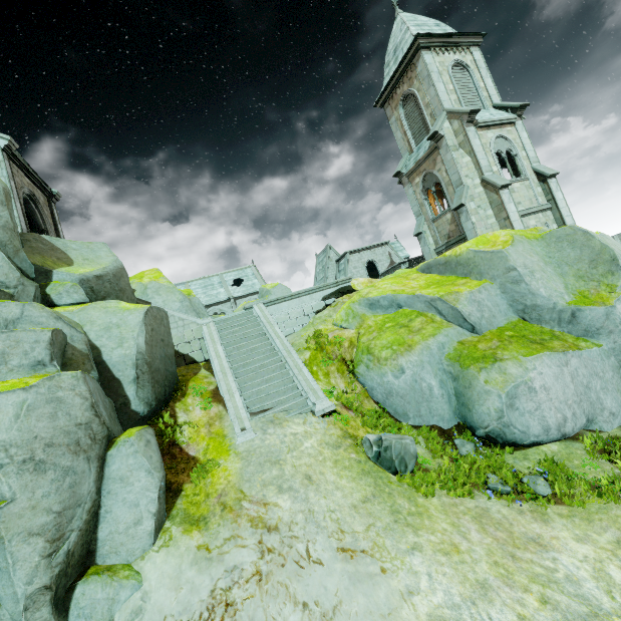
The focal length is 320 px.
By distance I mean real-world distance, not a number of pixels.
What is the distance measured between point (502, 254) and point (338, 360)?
767 cm

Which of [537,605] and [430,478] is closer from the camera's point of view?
[537,605]

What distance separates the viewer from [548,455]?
971 cm

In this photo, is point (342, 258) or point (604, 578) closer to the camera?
point (604, 578)

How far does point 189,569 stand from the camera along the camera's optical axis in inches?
253

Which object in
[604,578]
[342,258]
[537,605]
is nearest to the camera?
[537,605]

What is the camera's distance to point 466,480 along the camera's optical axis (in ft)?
28.8

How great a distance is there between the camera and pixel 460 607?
5701 millimetres

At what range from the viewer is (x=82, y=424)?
636cm

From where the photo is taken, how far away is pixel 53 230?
54.3 feet

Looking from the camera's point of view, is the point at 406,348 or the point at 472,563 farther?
the point at 406,348

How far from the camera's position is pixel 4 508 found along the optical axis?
520cm

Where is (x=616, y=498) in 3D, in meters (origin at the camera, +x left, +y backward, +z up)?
(-7.30, -7.73, -4.48)

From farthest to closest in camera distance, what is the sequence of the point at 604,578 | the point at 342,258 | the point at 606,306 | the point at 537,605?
the point at 342,258 > the point at 606,306 > the point at 604,578 > the point at 537,605

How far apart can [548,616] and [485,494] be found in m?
2.92

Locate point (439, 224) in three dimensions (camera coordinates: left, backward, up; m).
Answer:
(-8.95, -22.20, 5.96)

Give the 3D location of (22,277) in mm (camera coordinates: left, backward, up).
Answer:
(7905, -8768, 907)

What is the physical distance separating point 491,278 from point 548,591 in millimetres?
9981

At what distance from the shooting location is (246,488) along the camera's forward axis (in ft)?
25.9

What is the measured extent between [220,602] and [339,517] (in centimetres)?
274

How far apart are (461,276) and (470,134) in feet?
34.8

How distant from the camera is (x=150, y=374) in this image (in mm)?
9593

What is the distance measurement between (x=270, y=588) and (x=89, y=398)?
5.09m
